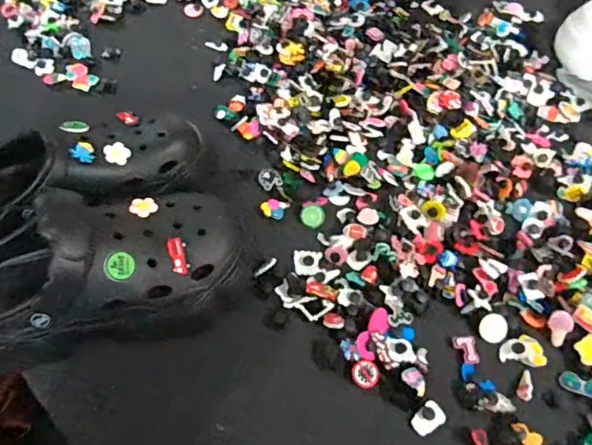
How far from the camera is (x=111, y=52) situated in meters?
0.676

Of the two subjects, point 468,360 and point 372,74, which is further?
point 372,74

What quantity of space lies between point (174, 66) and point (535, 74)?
487mm

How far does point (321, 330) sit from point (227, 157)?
0.773ft

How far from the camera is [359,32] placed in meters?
0.669

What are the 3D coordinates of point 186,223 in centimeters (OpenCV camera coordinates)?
(-10.2, 0.1, 45.5)

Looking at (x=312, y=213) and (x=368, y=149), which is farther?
(x=368, y=149)

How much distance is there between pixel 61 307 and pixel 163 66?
0.391 meters

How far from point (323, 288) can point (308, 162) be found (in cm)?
16.6

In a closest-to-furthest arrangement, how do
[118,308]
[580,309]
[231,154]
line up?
[118,308] → [580,309] → [231,154]

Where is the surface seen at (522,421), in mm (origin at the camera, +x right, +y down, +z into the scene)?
(202, 177, 438)

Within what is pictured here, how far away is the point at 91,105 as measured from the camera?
0.637 metres

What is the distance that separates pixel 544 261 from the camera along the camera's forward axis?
1.692 ft

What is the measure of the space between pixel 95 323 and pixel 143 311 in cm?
4.2

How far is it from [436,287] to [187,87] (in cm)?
40.7

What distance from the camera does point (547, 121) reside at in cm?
62.7

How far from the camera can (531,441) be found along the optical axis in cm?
42.8

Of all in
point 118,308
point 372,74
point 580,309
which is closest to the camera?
point 118,308

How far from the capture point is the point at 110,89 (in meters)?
0.650

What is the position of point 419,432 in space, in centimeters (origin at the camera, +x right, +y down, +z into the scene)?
(10.9, 18.5, 43.3)

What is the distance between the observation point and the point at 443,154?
585 mm

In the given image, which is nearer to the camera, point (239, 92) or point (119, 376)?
point (119, 376)

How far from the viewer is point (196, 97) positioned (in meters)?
0.643
